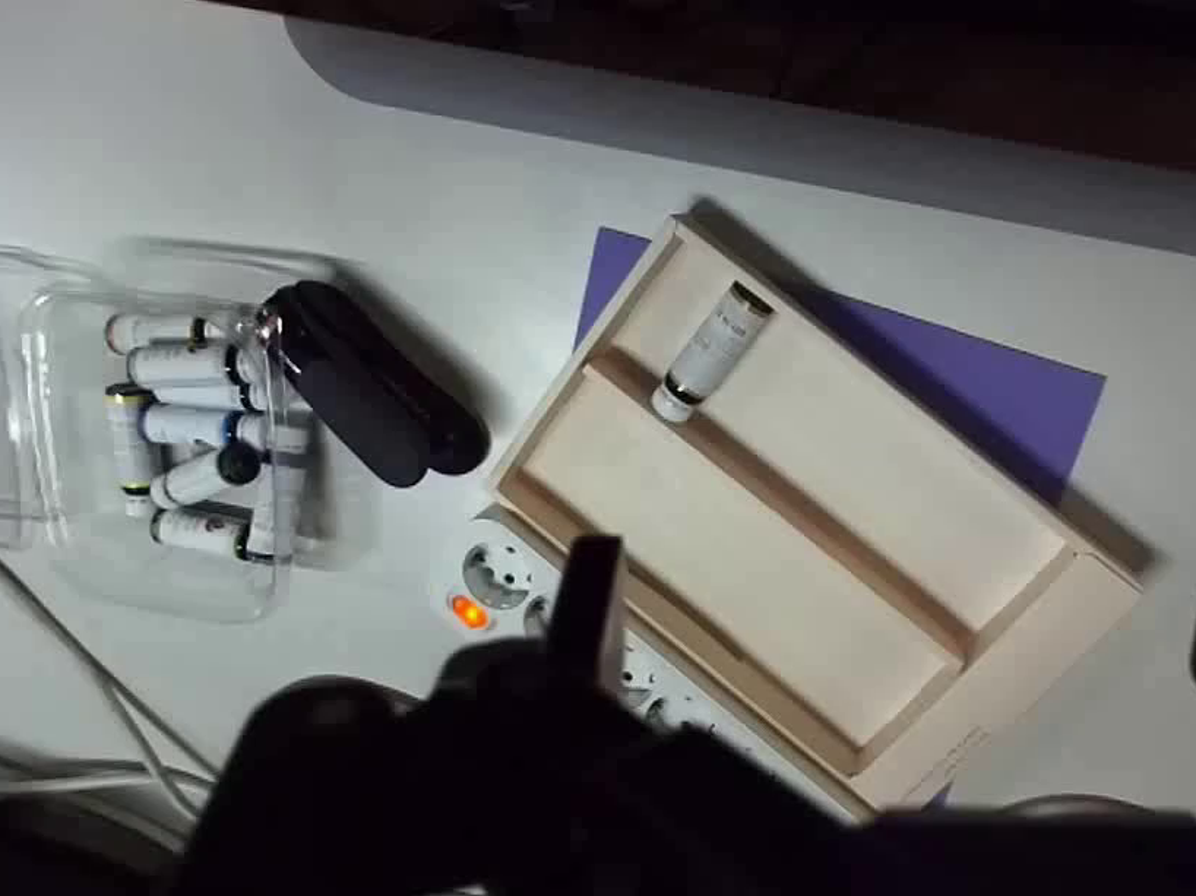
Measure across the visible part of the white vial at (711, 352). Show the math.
Real size ≈ 7.9 cm
Edge pixels: (661, 420), (755, 295)
Apparent size = √((755 - 661)² + (420 - 295)²) = 156 px
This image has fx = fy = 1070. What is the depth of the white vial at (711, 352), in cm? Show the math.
Distance from the camera = focal length × real size / apparent size = 1070 × 7.9 / 156 = 54.2 cm
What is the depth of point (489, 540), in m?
0.57
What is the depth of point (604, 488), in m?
0.58
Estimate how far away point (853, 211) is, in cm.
50.6
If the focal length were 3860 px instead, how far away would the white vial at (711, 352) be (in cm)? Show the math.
Distance from the camera = focal length × real size / apparent size = 3860 × 7.9 / 156 = 195.5 cm
